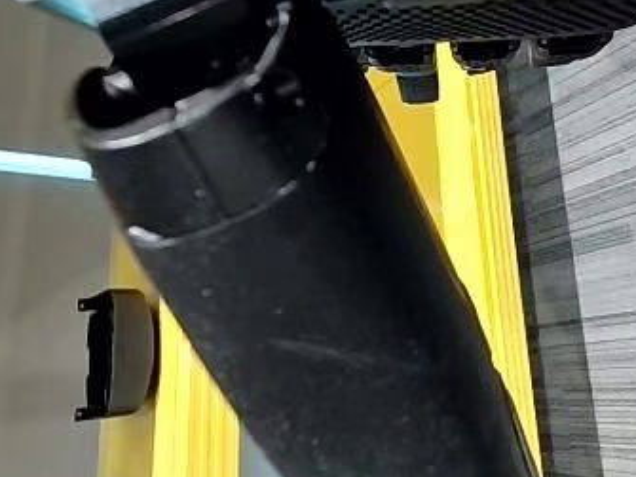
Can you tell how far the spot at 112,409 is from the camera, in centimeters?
~61.1 cm
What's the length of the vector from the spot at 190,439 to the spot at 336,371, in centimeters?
~50.8 cm
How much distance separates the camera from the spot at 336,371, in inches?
~2.7 in
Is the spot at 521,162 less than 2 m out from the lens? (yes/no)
Yes
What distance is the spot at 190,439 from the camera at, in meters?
~0.539 m
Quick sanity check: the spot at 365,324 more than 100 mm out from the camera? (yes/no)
No
